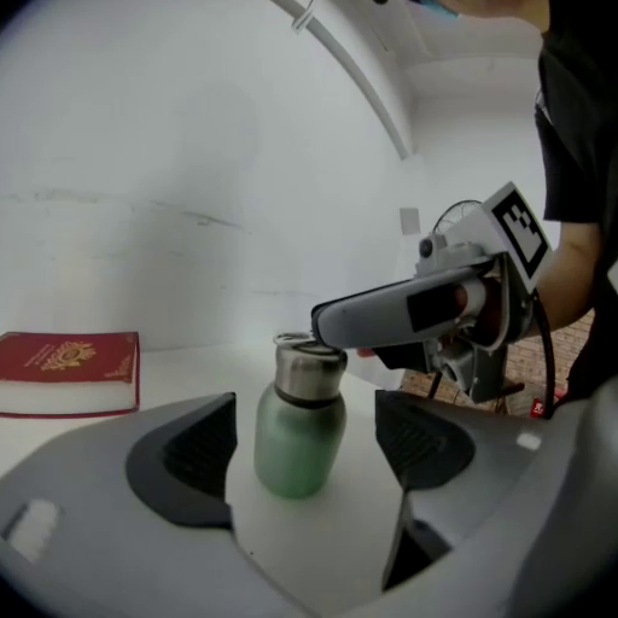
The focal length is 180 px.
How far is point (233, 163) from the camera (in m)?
0.343
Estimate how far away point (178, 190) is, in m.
0.280
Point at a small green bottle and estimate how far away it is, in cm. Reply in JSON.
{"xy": [299, 437], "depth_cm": 10.5}
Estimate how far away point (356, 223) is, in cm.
76.6
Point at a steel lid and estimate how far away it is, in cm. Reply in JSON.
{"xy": [308, 369], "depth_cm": 10.8}
